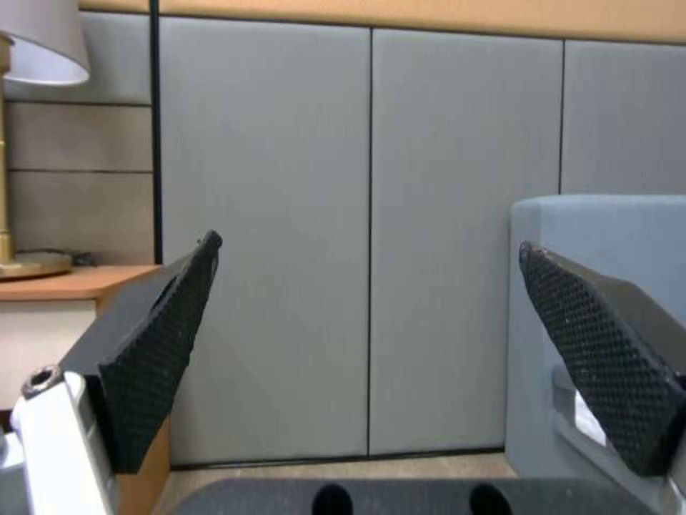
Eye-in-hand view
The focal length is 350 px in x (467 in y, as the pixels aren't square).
Quick one: how much further out is the spot at 436,462 than the spot at 579,292? Approximately 0.81 meters
How far off is the spot at 392,357 from the spot at 395,335? Approximately 0.04 meters
What's the depth to the spot at 304,229? Approximately 0.91 meters
What's the camera's distance to the spot at 392,357? Approximately 0.93 meters
Any idea how far the spot at 129,111 is from the spot at 436,462? Approximately 1.03 meters
From where this photo was taken, how far away is the spot at 324,400? Approximately 0.92 meters
